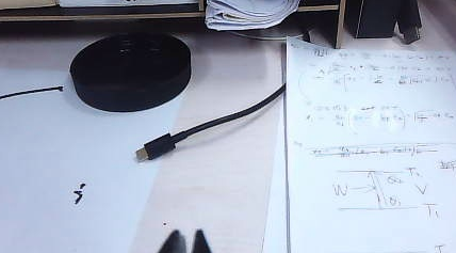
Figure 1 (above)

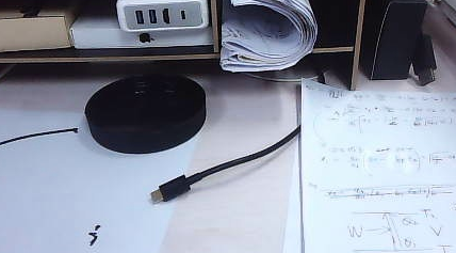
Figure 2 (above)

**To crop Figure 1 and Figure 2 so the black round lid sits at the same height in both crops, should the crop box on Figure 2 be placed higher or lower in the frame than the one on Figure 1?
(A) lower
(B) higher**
(A) lower

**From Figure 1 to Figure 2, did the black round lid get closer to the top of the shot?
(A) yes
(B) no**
(B) no

